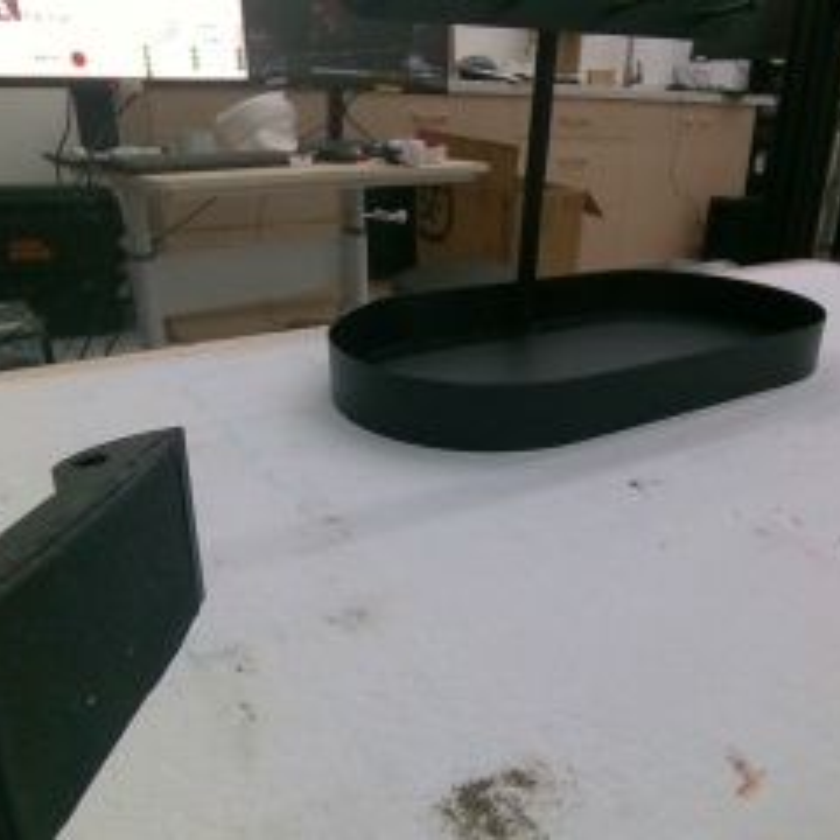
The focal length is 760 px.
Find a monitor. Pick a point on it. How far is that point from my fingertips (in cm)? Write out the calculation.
Where the fingertips would meet: pixel (547, 470), depth ≈ 11.4 cm
Monitor: pixel (320, 47), depth ≈ 178.2 cm
Forward = object depth - fingertip depth = 178.2 - 11.4 = 166.8 cm
Right of the fingertips ≈ -39.4 cm
Down from the fingertips ≈ -88.7 cm
Total distance = sqrt(forward^2 + right^2 + down^2) = sqrt(166.8^2 + (-39.4)^2 + (-88.7)^2) = 193.0 cm
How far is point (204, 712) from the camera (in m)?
0.178
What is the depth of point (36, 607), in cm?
6.2
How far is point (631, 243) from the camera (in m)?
3.277
